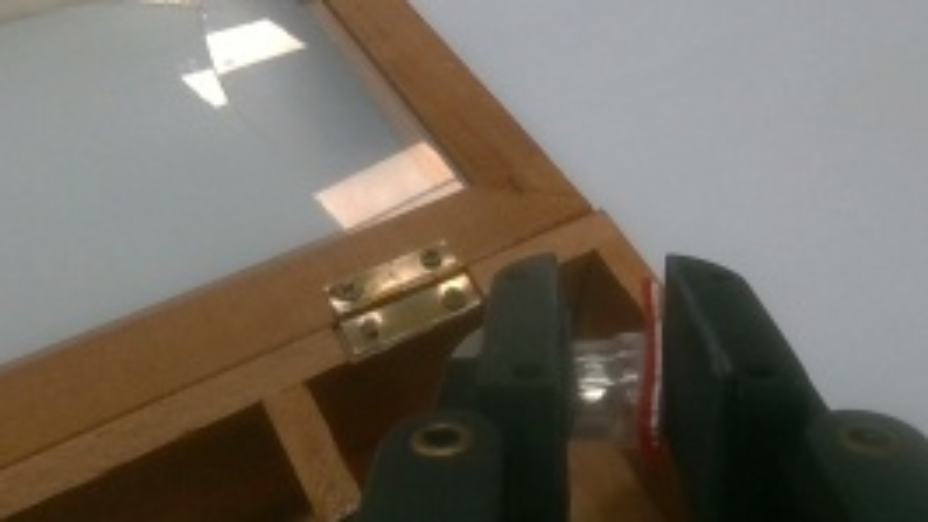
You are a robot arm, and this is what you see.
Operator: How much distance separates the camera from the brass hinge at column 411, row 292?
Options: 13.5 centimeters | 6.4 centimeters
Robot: 13.5 centimeters
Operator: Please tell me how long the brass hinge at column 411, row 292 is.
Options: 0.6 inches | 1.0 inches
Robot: 1.0 inches
